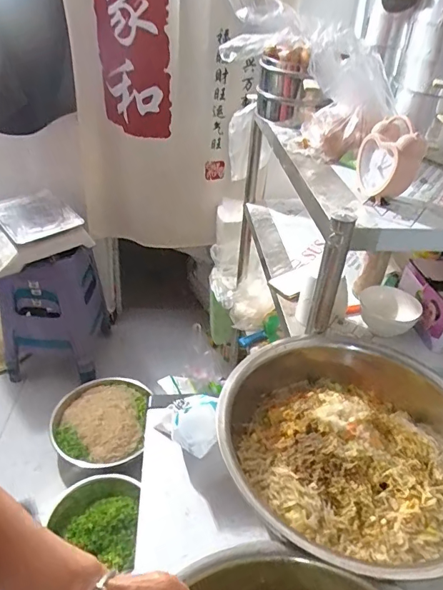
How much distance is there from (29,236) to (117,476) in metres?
0.873

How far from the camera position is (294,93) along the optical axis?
3.751ft

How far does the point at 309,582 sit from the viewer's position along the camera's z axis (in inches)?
19.53

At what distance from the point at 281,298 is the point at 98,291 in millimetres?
948

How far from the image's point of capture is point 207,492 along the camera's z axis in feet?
2.196

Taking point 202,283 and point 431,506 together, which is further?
point 202,283

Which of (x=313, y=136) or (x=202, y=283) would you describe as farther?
(x=202, y=283)

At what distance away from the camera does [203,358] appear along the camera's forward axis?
6.063 feet

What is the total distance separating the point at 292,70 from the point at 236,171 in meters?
0.411

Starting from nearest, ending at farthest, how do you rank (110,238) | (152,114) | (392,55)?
(392,55)
(152,114)
(110,238)

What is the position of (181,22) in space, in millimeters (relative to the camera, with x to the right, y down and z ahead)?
(-160, -1097, 1793)

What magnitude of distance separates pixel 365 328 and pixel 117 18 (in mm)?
1623

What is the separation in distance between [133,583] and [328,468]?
13.44 inches

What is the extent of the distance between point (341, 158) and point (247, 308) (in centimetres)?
67.8

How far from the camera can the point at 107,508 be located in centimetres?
146.5

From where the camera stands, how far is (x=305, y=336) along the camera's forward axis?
2.611 feet

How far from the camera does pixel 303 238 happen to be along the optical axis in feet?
4.239

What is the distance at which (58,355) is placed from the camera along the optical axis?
1.864 meters

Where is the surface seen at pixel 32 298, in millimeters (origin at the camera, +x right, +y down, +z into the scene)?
(-707, 12, 1666)

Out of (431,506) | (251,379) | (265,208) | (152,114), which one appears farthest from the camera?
(152,114)

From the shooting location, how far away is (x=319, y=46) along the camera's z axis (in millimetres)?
839

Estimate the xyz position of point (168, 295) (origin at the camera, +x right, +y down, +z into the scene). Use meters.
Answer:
(-0.258, 0.002, 2.192)

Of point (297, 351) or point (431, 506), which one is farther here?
point (297, 351)
